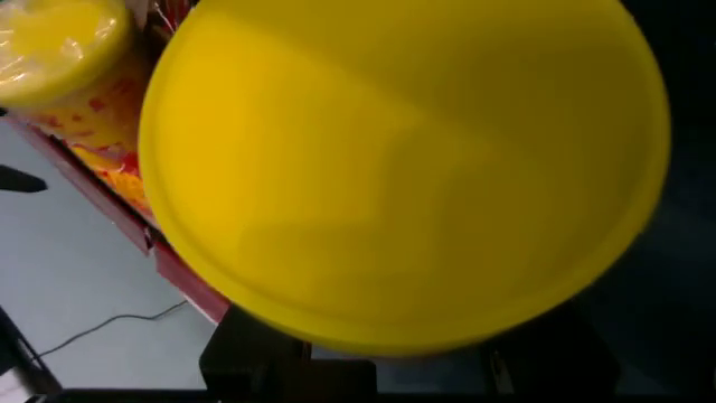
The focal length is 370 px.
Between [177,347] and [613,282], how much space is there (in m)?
1.269

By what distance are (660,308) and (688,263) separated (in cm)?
4.8

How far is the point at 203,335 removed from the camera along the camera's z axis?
1.202 meters

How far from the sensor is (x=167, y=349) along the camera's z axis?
1195 mm

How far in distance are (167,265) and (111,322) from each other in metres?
1.179

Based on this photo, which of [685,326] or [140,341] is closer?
[685,326]

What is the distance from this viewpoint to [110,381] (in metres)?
1.166

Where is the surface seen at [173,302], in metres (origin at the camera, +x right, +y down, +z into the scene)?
(-0.624, 0.339, 1.244)

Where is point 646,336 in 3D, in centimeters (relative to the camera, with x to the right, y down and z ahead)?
(21.0, 9.7, 26.8)

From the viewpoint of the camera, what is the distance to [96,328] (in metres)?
1.240

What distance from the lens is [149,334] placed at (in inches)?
48.05

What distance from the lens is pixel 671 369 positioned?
10.08 inches

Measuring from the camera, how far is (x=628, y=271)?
0.293 meters

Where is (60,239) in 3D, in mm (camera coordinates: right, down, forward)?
(-1116, 135, 1374)

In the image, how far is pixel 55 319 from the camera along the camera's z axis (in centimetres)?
124.2

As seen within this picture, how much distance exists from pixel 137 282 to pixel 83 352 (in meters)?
0.262

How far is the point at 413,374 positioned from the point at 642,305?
7.23 inches

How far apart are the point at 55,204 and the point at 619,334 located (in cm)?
181.1

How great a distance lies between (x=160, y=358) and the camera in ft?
3.887

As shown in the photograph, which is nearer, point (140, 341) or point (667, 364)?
point (667, 364)
